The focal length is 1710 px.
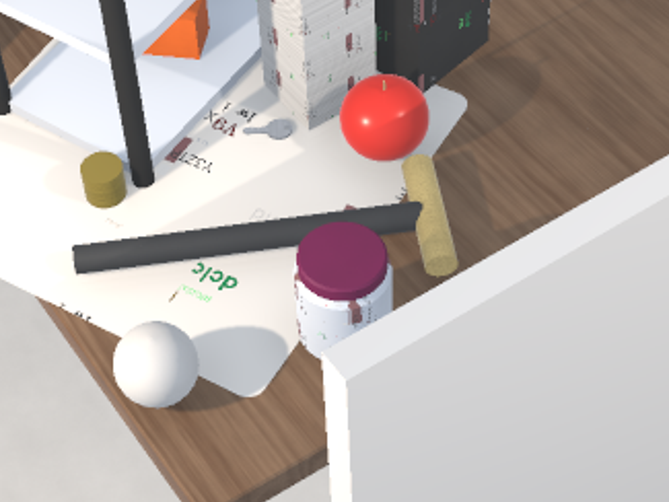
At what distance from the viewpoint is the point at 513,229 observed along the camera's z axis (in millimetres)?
1442

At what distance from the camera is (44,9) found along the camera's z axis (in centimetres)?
141.4

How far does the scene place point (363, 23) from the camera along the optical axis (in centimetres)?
146.3

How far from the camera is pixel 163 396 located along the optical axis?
1.302 m

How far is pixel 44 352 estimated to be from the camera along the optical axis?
88.19 inches

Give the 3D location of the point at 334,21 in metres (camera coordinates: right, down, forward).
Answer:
(0.000, -0.192, 1.437)

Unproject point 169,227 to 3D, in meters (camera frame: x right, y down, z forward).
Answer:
(-0.139, -0.020, 1.453)

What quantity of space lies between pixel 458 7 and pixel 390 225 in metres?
0.214

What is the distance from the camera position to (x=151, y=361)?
1.292 meters

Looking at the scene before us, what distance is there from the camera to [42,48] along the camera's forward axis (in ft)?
5.234

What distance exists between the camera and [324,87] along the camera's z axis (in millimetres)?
1488

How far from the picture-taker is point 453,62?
155.1 centimetres

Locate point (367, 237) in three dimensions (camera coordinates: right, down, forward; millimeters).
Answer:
(25, -10, 1315)
